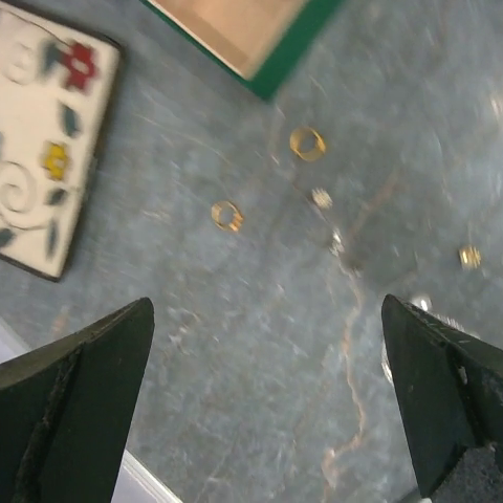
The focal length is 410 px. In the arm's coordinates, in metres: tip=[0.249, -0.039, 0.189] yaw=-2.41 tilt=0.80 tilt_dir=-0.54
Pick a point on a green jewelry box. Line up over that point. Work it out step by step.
Green jewelry box: pixel (252, 36)
Going straight down, the gripper lands at: (336, 250)
Error right in the image ≈ -0.061 m
Error up in the image ≈ 0.158 m
Image right, in the arm's axes = (cos(yaw), sin(yaw)) = (cos(-2.41), sin(-2.41)) = (-0.744, -0.668)
Image up, in the arm's axes = (-sin(yaw), cos(yaw)) = (0.668, -0.744)
Move = error right × image right + error up × image up = -0.061 × (-0.744, -0.668) + 0.158 × (0.668, -0.744) = (0.151, -0.077) m
Goal = tip + move = (0.249, -0.039) + (0.151, -0.077) = (0.400, -0.116) m
Length of the move = √(0.151² + (-0.077)²) = 0.169 m
Lined up to begin with (within 0.02 m)? 0.169 ≥ 0.02, so no
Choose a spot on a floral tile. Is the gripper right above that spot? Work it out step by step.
Floral tile: pixel (21, 81)
Going straight down, the gripper lands at: (336, 250)
Error right in the image ≈ -0.266 m
Error up in the image ≈ 0.142 m
Image right, in the arm's axes = (cos(yaw), sin(yaw)) = (cos(-2.41), sin(-2.41)) = (-0.744, -0.668)
Image up, in the arm's axes = (-sin(yaw), cos(yaw)) = (0.668, -0.744)
Move = error right × image right + error up × image up = -0.266 × (-0.744, -0.668) + 0.142 × (0.668, -0.744) = (0.293, 0.072) m
Goal = tip + move = (0.249, -0.039) + (0.293, 0.072) = (0.542, 0.033) m
Length of the move = √(0.293² + 0.072²) = 0.302 m
Lined up (within 0.02 m)? 0.302 ≥ 0.02, so no
